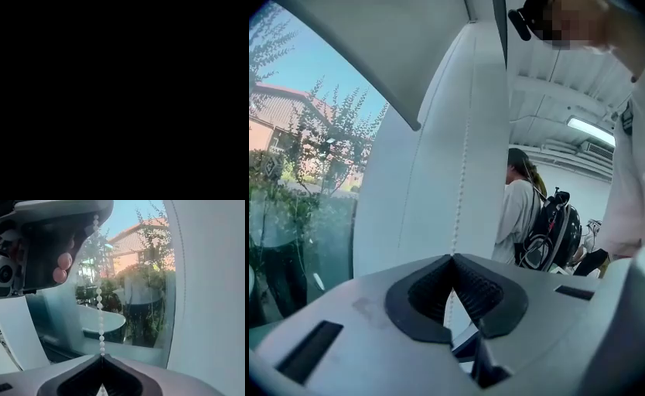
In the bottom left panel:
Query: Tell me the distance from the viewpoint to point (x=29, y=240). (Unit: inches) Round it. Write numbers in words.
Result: Three inches.
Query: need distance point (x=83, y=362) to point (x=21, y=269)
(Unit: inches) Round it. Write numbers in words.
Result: Five inches.
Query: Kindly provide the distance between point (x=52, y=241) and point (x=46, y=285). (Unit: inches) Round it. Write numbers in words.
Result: Two inches.
